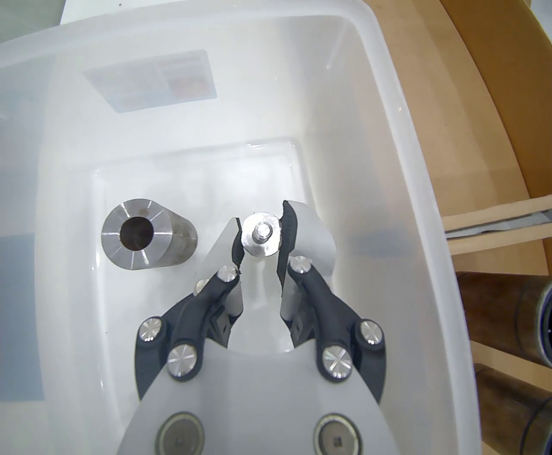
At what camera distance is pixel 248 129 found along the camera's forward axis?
0.16 m

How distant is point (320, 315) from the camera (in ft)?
0.23

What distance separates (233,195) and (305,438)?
0.14m

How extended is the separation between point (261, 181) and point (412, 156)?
11.4 centimetres

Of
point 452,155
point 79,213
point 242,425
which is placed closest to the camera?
point 242,425

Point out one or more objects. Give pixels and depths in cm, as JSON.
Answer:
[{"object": "small flanged stud", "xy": [261, 235], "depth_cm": 11.4}, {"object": "steel sleeve", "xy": [146, 238], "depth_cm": 11.2}]

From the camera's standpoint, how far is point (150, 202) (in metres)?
0.11

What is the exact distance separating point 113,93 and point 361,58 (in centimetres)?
12.2

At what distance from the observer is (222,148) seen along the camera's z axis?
16.9 centimetres

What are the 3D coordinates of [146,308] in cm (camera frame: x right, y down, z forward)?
(-9.1, 6.4, 14.7)

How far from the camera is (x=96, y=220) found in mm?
154

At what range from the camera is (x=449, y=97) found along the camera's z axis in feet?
0.63

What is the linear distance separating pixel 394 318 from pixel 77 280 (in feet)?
0.68

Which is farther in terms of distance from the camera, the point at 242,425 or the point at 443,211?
the point at 443,211

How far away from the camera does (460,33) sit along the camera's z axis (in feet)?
0.69

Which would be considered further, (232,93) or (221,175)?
(221,175)

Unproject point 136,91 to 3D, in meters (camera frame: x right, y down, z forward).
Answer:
(-0.072, -0.069, 0.105)

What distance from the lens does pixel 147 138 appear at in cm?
14.5
